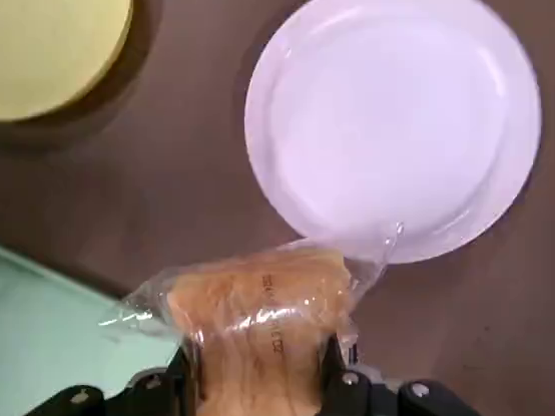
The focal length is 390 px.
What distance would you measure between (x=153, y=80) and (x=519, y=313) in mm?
300

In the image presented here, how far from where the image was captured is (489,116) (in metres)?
0.253

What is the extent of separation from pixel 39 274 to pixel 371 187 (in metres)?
0.244

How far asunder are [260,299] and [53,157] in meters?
0.221

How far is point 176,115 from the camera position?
0.921ft

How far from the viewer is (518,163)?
0.794 ft

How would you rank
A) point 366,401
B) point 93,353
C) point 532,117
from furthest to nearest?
point 93,353, point 532,117, point 366,401

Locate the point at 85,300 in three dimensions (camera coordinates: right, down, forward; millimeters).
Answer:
(-136, 66, 278)

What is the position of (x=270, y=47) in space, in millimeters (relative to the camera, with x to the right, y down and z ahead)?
(-4, -109, 262)

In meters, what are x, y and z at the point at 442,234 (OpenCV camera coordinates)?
(0.107, 0.017, 0.249)

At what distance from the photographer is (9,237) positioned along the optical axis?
0.290 metres

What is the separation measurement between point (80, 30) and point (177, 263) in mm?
185

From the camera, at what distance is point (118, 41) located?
10.77 inches

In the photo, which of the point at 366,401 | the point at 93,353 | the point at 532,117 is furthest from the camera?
the point at 93,353

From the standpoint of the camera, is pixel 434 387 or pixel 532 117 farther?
pixel 532 117

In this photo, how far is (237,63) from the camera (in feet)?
0.911

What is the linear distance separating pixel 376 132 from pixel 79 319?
0.247m

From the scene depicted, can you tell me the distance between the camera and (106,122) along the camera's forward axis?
0.286 metres

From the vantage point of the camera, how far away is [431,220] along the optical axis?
25.5 cm

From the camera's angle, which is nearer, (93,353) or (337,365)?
(337,365)

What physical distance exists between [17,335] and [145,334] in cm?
9.9

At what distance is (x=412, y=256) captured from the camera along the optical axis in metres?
0.246

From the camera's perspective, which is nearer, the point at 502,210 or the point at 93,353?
the point at 502,210
